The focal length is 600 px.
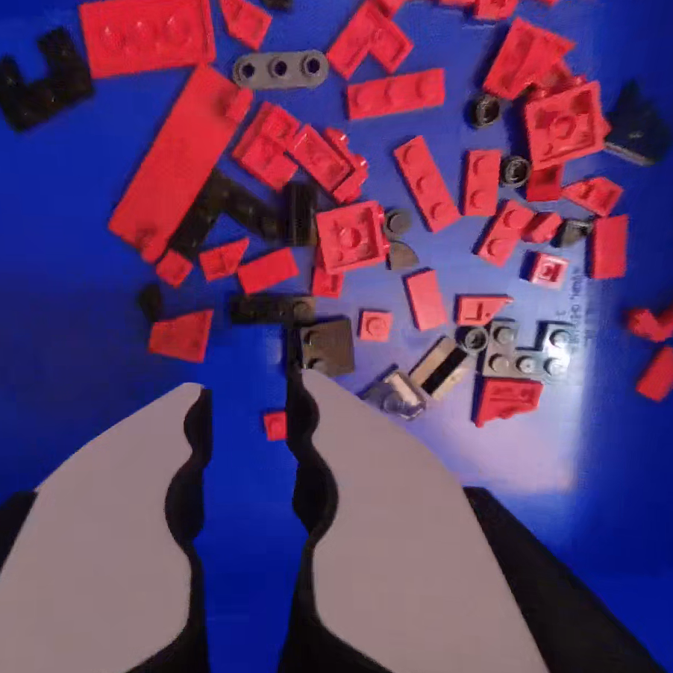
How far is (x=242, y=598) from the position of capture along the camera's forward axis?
19.2 centimetres

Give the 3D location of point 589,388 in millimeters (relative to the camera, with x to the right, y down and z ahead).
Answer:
(73, 18, 191)

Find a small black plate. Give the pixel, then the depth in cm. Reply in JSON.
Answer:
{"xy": [326, 342], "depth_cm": 17.5}

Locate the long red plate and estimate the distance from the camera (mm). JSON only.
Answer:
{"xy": [181, 157], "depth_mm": 164}

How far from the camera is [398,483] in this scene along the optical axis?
0.095 meters

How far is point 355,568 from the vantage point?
0.077 m

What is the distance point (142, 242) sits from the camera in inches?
6.50

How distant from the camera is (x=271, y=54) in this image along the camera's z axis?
0.536 feet

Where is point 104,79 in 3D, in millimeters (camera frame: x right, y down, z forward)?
(-62, -65, 162)

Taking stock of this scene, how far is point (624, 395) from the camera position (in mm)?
193

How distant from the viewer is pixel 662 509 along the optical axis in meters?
0.200

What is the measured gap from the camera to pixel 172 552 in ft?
0.249

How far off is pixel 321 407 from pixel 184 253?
0.252 ft
